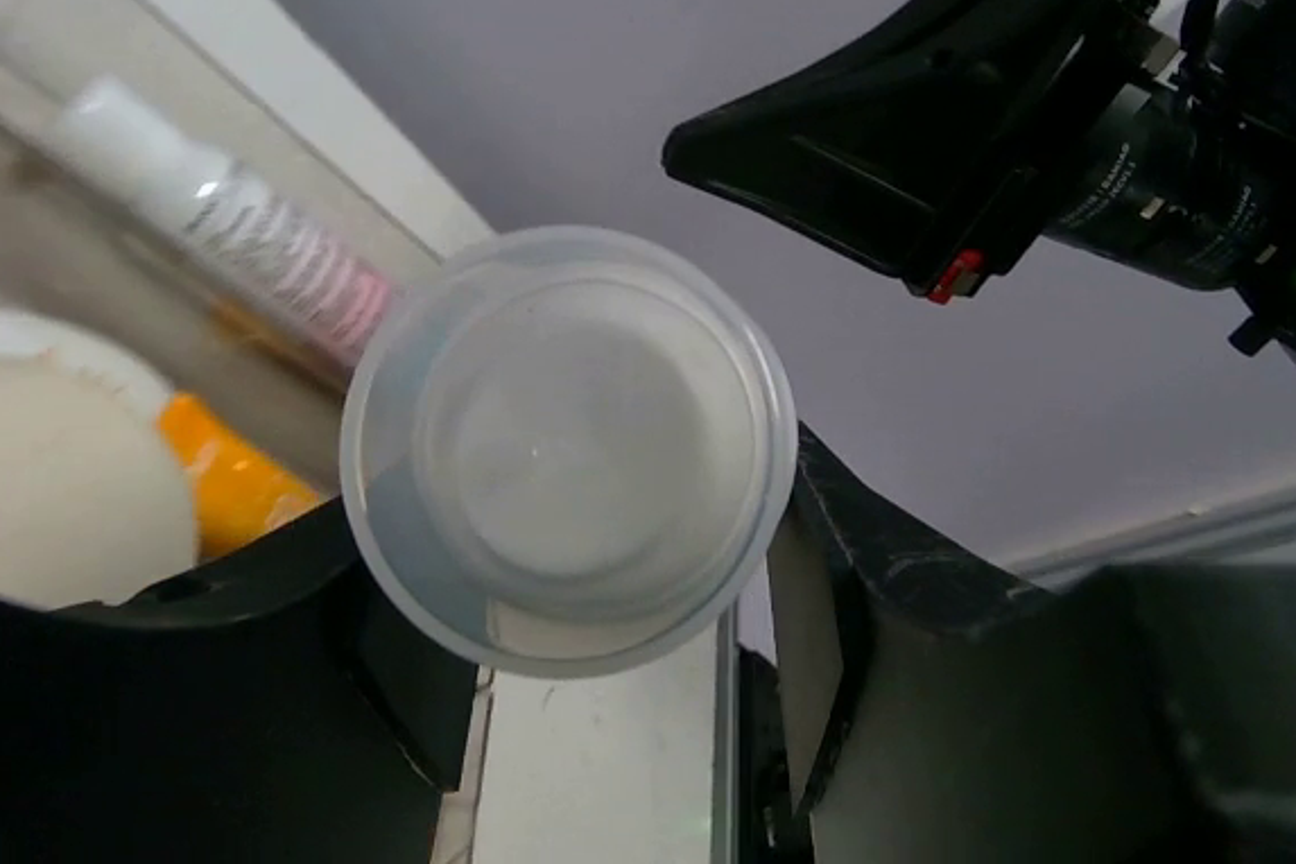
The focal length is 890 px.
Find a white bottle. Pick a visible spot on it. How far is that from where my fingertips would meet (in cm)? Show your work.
Where the fingertips would meet: pixel (631, 429), depth ~ 14.9 cm
White bottle: pixel (290, 270), depth ~ 31.9 cm
Forward = object depth - fingertip depth = 31.9 - 14.9 = 17.0 cm
Right of the fingertips ~ -12.9 cm
Down from the fingertips ~ -3.8 cm
Straight-line distance = sqrt(forward**2 + right**2 + down**2) = sqrt(17.0**2 + (-12.9)**2 + (-3.8)**2) = 21.7 cm
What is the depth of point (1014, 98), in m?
0.243
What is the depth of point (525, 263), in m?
0.096
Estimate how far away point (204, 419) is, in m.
0.282
